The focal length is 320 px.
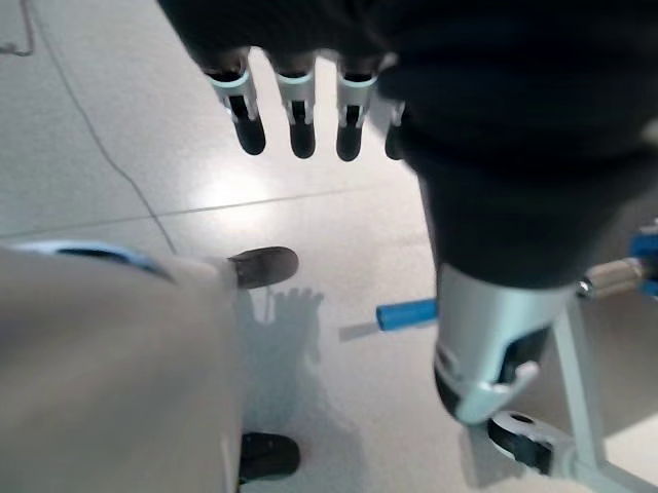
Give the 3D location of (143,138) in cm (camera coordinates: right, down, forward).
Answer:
(-33.9, -22.5, 57.6)

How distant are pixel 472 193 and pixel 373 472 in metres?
0.682

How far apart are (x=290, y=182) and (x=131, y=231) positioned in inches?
11.47

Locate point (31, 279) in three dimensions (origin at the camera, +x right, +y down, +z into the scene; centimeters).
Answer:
(-11.1, 0.6, 11.9)

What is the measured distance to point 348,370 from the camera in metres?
0.617

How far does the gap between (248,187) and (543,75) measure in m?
0.593

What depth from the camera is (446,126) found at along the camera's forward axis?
6.6cm

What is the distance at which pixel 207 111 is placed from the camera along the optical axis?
23.85 inches

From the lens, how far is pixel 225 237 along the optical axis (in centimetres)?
59.0

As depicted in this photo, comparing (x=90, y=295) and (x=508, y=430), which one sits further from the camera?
(x=508, y=430)

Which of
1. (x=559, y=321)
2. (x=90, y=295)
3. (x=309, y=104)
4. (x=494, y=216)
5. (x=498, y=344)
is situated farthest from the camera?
(x=559, y=321)

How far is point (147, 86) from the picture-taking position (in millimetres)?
586

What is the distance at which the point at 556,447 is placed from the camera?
54.9 centimetres

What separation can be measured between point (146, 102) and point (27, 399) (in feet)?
2.091

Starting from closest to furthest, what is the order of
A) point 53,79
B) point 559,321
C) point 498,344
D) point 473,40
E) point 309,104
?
1. point 473,40
2. point 498,344
3. point 309,104
4. point 559,321
5. point 53,79

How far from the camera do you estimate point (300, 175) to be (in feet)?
2.069

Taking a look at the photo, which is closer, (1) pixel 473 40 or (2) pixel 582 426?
(1) pixel 473 40

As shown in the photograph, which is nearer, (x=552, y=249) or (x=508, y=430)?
(x=552, y=249)

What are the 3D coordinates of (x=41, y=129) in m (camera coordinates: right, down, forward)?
(-0.491, -0.226, 0.540)

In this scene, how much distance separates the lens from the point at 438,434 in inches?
25.54

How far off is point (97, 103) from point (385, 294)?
0.625 meters

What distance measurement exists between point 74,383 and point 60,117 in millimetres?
644

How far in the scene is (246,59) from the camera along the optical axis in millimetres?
111
